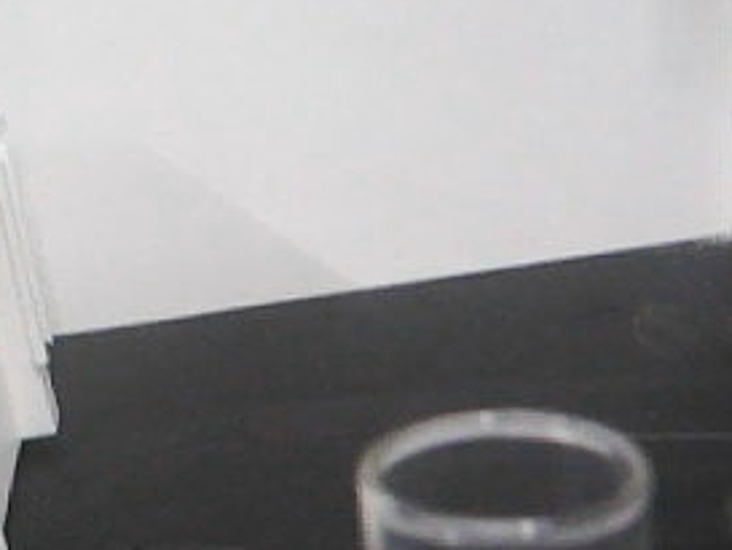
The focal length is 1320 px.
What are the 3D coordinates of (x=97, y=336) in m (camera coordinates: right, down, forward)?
(-0.111, 0.026, 0.558)

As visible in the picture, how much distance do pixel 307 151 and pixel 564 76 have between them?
4.39 inches

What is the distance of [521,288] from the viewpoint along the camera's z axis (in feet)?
1.82

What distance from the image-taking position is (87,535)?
0.41m

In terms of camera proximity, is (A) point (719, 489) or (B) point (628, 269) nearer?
(A) point (719, 489)

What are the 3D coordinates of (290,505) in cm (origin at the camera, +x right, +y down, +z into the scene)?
(-2.3, 7.3, 41.7)

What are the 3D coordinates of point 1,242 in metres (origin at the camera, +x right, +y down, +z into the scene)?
(-0.118, -0.010, 0.438)

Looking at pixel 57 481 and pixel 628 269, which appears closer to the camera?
pixel 57 481

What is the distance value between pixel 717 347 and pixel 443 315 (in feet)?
0.37

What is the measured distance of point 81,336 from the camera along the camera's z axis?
0.56 m

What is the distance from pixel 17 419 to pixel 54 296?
0.333 ft

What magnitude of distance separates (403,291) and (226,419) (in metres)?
0.12

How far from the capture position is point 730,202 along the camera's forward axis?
578 millimetres

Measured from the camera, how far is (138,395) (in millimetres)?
502

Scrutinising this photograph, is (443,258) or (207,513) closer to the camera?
(207,513)

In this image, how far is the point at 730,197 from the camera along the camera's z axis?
1.894 feet

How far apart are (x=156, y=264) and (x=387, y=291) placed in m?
0.10

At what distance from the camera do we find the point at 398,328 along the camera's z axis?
530 millimetres

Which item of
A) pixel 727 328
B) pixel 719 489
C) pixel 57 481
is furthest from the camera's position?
pixel 727 328

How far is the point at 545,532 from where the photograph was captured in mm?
87

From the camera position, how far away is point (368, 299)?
56.1 centimetres

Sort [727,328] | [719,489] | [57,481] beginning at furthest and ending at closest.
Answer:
[727,328], [57,481], [719,489]

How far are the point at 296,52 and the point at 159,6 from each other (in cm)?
5.5
